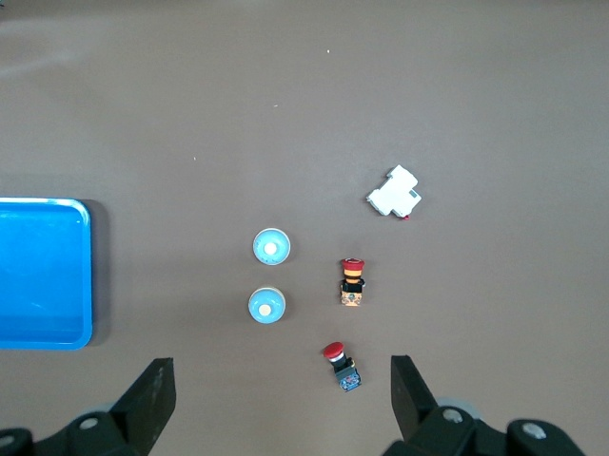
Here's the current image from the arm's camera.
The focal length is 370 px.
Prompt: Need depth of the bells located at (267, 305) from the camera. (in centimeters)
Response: 61.5 cm

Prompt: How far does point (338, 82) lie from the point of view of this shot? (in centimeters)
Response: 62.5 cm

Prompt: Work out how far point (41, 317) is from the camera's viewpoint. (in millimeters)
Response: 658 mm

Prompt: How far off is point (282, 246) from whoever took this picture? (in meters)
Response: 0.611 m

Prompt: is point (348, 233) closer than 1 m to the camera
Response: yep

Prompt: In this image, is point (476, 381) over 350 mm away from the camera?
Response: yep

